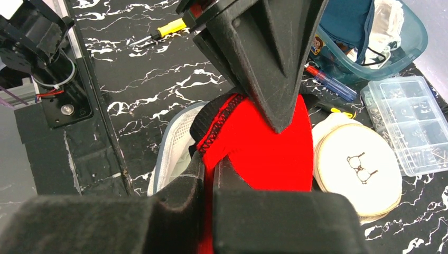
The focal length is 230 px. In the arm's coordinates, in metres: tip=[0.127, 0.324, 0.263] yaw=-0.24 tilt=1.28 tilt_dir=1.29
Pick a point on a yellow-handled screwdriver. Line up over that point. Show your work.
Yellow-handled screwdriver: pixel (169, 28)
Going straight down, the gripper lands at: (212, 156)
Error right in the image ≈ -0.071 m
Error up in the image ≈ 0.332 m
Image right, in the arm's axes = (cos(yaw), sin(yaw)) = (cos(-0.24), sin(-0.24)) = (0.971, -0.238)
Image up, in the arm's axes = (-sin(yaw), cos(yaw)) = (0.238, 0.971)
Move = error right * image right + error up * image up = -0.071 * (0.971, -0.238) + 0.332 * (0.238, 0.971) = (0.010, 0.339) m
Target = tip + move = (0.127, 0.324) + (0.010, 0.339) = (0.137, 0.663) m
Distance to move = sqrt(0.010^2 + 0.339^2) = 0.339 m
Already lined up (within 0.02 m)? 0.339 >= 0.02, so no
